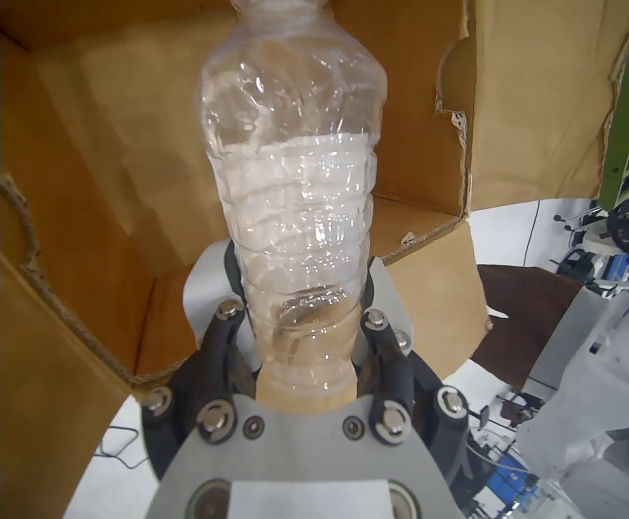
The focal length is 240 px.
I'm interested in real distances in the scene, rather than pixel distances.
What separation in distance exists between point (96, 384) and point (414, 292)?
0.736 feet

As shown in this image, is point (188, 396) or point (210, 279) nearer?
point (188, 396)

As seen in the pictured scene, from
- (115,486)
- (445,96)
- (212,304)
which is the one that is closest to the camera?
(212,304)

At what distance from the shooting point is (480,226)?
1614 millimetres

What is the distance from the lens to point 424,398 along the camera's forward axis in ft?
0.233

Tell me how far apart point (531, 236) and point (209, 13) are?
2.779m

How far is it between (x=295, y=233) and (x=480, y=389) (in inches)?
117.33

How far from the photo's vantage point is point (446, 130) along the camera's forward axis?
18.9cm

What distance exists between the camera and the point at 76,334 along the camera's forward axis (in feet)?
0.374

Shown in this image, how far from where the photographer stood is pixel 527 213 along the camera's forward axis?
6.037 ft

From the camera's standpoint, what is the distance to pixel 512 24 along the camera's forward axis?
13.2 centimetres

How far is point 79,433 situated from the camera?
0.100m

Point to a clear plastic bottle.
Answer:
(295,207)

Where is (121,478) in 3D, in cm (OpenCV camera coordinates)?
(-88.3, 103.5, 100.7)

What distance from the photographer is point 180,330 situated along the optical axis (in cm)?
18.1

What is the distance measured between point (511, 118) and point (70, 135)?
36.1 cm

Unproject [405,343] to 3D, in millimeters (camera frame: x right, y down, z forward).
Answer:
(38, 31, 88)
